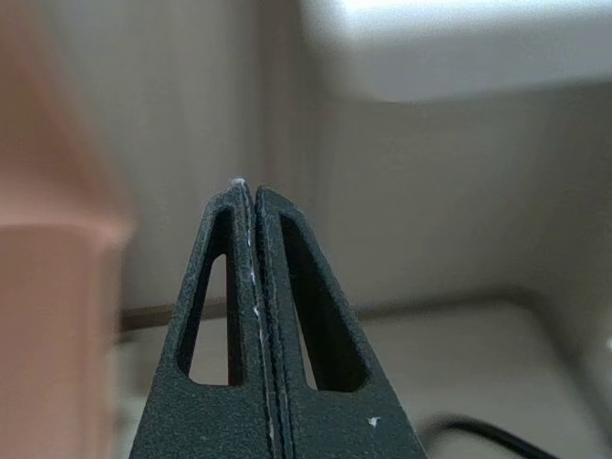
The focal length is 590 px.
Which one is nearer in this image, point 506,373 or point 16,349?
point 16,349

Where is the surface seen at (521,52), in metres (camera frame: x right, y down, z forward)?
(0.100, -0.084, 0.305)

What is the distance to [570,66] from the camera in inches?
12.47

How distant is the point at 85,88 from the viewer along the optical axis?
2.275ft

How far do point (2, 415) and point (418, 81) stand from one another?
385 millimetres

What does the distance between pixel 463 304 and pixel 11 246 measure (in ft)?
2.369

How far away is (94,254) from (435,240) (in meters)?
0.506

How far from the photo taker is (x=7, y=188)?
0.560 metres

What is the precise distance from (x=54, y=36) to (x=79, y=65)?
0.150ft

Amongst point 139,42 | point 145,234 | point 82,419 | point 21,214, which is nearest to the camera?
point 82,419

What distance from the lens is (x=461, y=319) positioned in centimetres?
100.5

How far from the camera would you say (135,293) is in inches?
39.83

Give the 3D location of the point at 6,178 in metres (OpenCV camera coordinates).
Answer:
(-0.302, -0.051, 0.555)

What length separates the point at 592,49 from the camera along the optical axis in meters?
0.313

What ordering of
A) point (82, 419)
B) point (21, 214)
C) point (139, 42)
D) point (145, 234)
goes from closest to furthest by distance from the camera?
point (82, 419), point (21, 214), point (139, 42), point (145, 234)

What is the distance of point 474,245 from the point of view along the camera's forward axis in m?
0.916

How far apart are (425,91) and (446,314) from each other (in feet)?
2.465

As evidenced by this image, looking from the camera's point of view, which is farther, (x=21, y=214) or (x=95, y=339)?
(x=21, y=214)

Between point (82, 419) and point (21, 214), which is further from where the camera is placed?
point (21, 214)

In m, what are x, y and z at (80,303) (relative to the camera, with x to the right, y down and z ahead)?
(-0.205, 0.068, 0.513)

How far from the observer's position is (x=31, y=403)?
43.8cm

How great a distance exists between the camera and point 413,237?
34.52 inches

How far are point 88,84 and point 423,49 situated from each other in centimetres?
52.0
